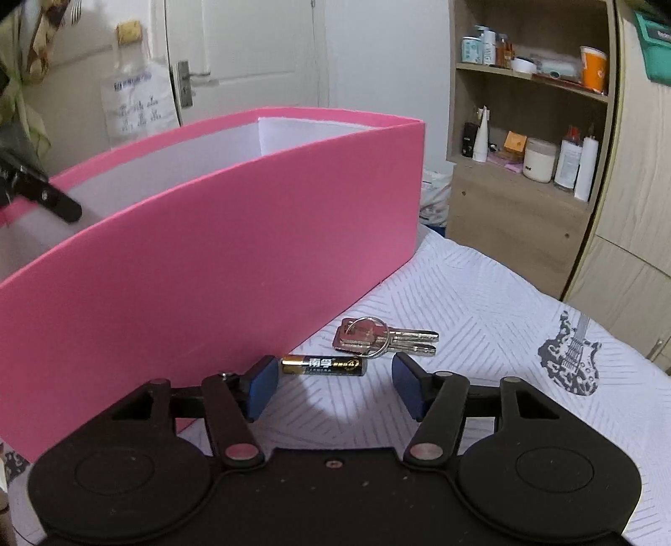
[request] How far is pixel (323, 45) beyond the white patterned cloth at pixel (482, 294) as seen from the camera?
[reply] 105.6cm
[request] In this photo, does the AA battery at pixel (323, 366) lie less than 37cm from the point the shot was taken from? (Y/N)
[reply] Y
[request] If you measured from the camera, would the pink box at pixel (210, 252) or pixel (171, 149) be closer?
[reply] the pink box at pixel (210, 252)
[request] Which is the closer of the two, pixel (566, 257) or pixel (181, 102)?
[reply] pixel (566, 257)
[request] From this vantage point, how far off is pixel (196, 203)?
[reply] 9.7cm
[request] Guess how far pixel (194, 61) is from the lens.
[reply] 91.4cm
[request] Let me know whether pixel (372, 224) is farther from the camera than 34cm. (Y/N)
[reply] N
